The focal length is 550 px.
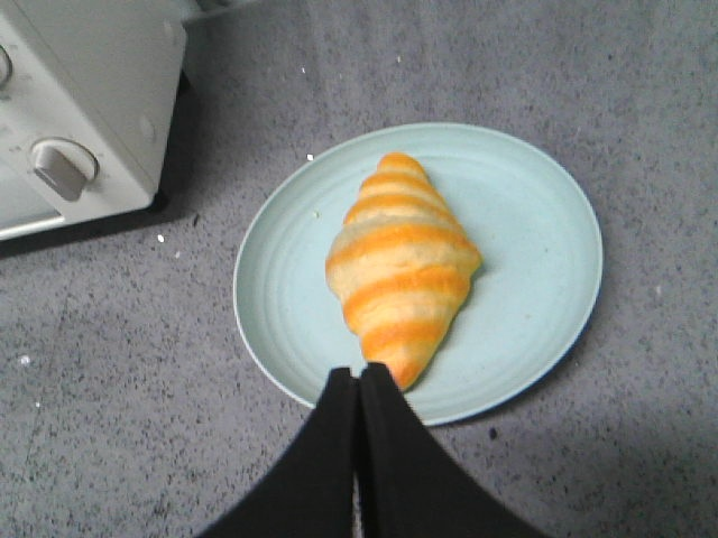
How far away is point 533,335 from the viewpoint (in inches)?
11.06

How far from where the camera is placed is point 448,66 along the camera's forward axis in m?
0.437

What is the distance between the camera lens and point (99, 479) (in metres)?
0.293

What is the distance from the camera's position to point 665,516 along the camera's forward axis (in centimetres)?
22.8

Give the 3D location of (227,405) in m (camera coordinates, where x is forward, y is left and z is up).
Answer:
(0.303, 0.070, -0.081)

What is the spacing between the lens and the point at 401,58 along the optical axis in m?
0.457

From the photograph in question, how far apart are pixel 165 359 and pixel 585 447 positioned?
231 mm

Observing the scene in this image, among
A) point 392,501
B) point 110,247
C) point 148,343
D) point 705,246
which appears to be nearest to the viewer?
point 392,501

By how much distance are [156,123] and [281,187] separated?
0.109 metres

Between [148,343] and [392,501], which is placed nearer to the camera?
[392,501]

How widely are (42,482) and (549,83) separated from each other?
0.405m

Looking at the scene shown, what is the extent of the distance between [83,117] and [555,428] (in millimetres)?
292

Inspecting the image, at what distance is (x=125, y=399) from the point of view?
1.045 feet

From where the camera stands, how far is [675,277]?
288mm

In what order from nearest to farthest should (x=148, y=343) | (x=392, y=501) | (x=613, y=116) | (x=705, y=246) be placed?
(x=392, y=501) → (x=705, y=246) → (x=148, y=343) → (x=613, y=116)

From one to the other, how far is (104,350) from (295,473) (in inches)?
12.08

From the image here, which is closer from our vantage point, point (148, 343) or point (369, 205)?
point (369, 205)

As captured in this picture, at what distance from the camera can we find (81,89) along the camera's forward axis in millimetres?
305

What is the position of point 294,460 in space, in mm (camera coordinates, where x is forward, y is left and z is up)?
(78, 9, -29)

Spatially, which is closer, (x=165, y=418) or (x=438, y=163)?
(x=165, y=418)

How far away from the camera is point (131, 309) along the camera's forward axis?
35.8 centimetres

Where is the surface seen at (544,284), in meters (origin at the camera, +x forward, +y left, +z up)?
(0.299, -0.102, -0.015)

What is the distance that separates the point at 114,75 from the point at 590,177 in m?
0.298
